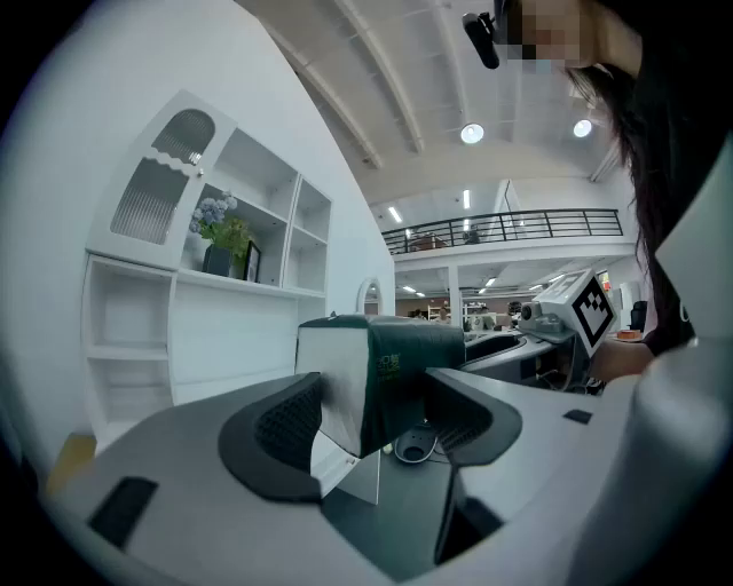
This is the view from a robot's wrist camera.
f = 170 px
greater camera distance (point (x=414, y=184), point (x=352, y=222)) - point (x=414, y=184)
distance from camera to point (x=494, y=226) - 4.06 m
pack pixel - (x=384, y=367)
